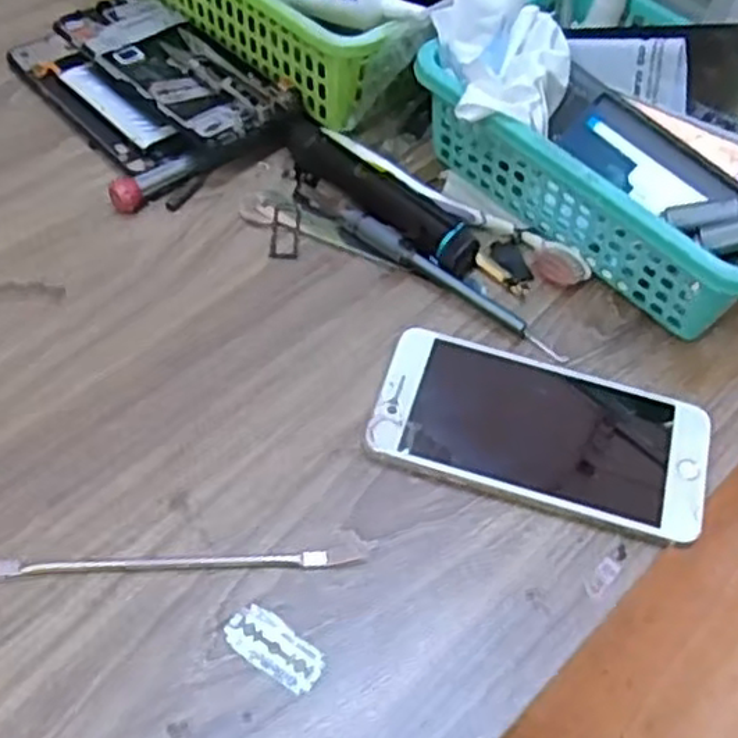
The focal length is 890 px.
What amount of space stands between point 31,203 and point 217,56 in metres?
0.142

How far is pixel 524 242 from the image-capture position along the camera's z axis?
48.9cm

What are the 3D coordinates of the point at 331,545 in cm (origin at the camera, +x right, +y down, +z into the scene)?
(-1.6, 7.6, 38.4)

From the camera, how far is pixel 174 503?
0.392m

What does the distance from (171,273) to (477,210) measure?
0.556 ft

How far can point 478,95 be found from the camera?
1.472 feet

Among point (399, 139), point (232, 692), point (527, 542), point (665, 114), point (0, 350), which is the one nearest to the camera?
point (232, 692)

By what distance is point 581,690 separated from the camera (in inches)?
42.83

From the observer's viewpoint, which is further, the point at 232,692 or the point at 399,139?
the point at 399,139

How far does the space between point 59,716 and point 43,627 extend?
36mm

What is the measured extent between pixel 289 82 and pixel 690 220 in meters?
0.241

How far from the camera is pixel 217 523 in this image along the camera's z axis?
387 mm

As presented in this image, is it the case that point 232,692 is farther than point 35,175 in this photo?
No

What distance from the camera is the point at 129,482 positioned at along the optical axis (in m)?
0.397

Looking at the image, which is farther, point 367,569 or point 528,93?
point 528,93

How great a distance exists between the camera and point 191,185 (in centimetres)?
50.0

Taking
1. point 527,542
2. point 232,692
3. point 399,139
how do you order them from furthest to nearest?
1. point 399,139
2. point 527,542
3. point 232,692

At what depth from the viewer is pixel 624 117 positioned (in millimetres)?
481

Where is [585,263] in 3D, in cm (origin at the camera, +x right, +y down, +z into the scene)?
(11.6, -5.7, 47.5)

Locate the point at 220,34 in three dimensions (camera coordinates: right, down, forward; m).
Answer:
(-0.091, -0.205, 0.546)

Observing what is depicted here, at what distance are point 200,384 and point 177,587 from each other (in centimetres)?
10.3

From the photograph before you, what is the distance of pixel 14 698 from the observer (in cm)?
34.0

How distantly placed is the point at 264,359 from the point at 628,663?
84.7 cm
